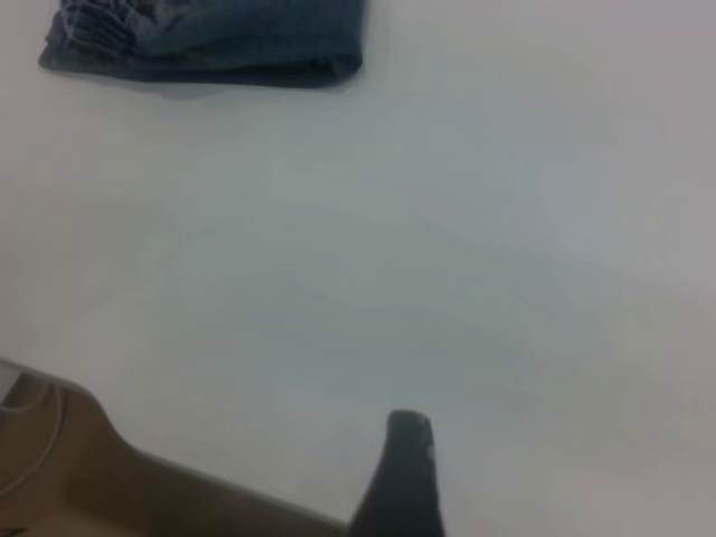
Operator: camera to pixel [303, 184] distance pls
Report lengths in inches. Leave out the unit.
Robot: 19
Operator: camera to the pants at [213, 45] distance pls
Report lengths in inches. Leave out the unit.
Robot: 21
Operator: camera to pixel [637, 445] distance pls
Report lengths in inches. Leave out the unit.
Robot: 15
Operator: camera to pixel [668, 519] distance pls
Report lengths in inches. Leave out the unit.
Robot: 14
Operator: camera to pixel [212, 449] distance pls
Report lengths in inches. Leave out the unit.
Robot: 16
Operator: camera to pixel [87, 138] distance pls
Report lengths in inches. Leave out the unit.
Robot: 21
